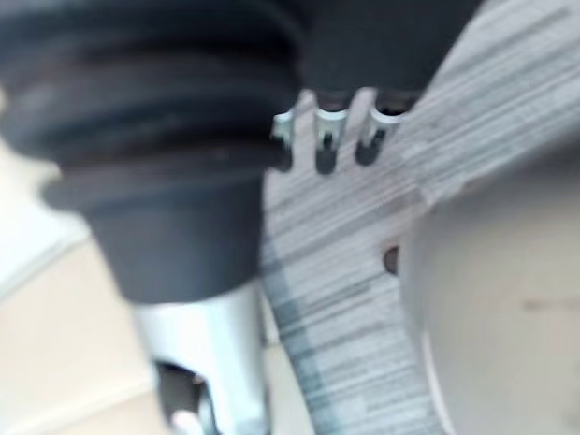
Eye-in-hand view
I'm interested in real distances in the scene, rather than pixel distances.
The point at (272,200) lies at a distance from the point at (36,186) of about 42.3 cm.
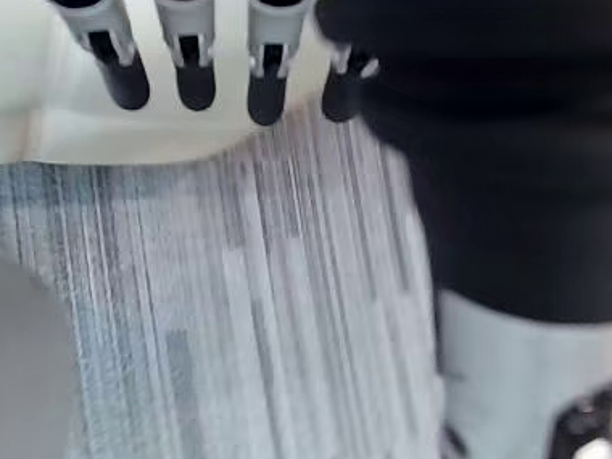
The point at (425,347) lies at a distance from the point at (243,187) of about 37.1 cm.
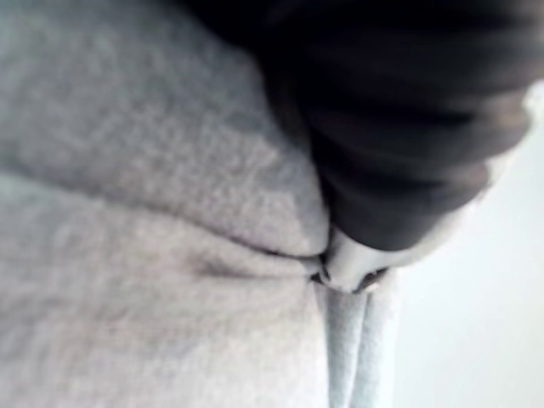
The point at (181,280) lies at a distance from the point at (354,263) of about 5.2 cm.
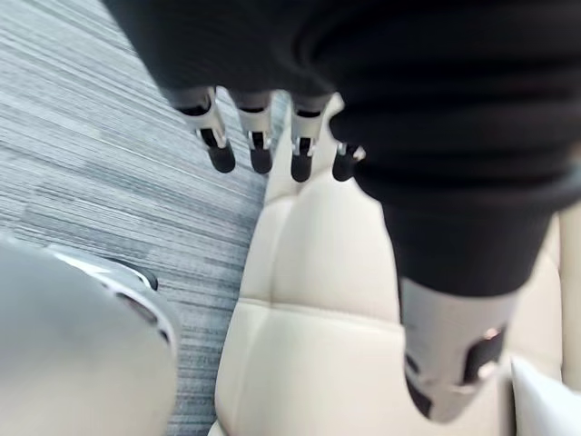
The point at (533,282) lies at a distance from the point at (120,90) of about 84.6 cm.
